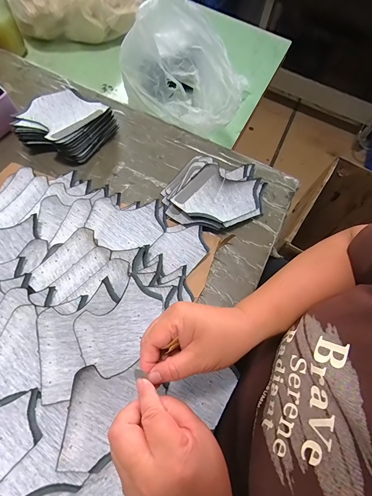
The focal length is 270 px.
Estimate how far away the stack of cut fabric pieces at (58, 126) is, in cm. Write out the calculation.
Edge pixels: (15, 114), (97, 152)
Physical span ~ 15.2 cm
Span in pixels = sqrt((97 - 15)**2 + (152 - 114)**2) = 90 px
Depth = focal length * physical span / span in pixels = 270 * 15.2 / 90 = 45.6 cm
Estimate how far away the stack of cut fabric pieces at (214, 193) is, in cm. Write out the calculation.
Edge pixels: (160, 193), (262, 193)
Physical span ~ 16.5 cm
Span in pixels = 262 - 160 = 102 px
Depth = focal length * physical span / span in pixels = 270 * 16.5 / 102 = 43.7 cm
